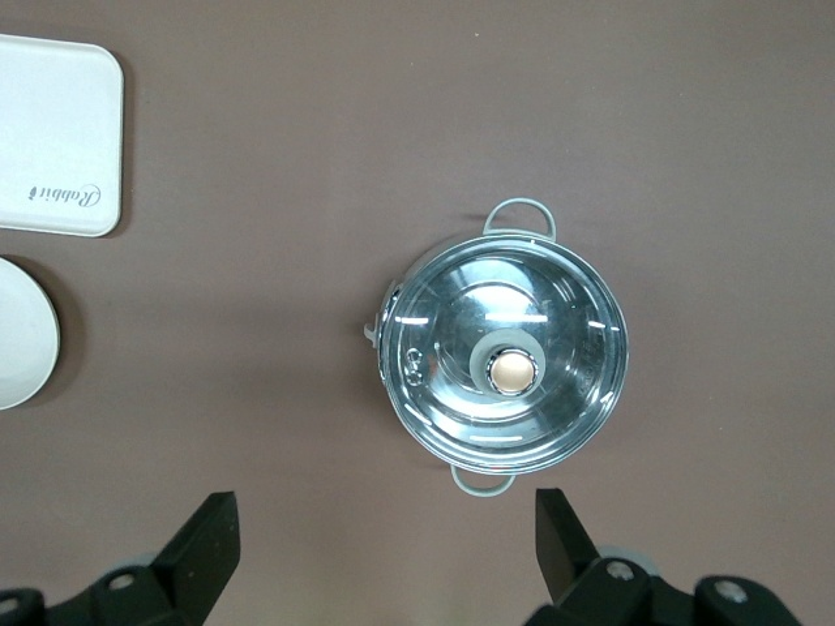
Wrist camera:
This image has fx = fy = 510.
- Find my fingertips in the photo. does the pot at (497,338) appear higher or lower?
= Higher.
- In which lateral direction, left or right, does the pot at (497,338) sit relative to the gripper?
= right
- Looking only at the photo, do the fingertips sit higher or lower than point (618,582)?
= Higher.
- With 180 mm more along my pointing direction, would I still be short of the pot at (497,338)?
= Yes.
